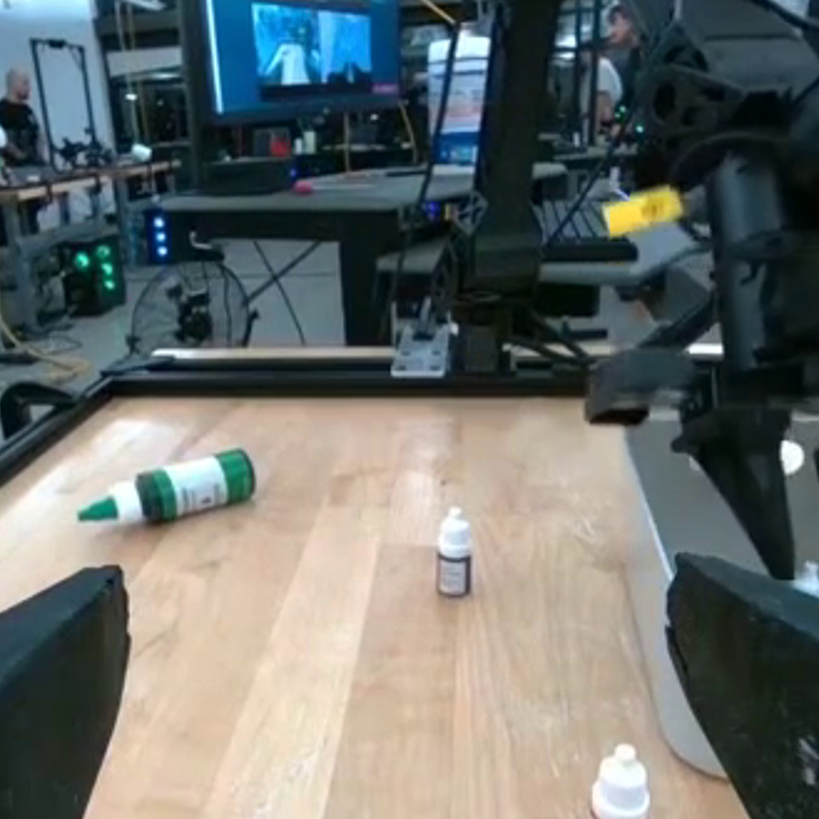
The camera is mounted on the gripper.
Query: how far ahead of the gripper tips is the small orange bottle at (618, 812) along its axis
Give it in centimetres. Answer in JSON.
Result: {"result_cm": 10.6}
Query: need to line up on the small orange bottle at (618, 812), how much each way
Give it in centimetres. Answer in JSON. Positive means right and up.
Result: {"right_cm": 8.7, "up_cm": -14.7}
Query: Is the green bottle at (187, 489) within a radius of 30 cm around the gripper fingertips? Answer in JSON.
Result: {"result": false}
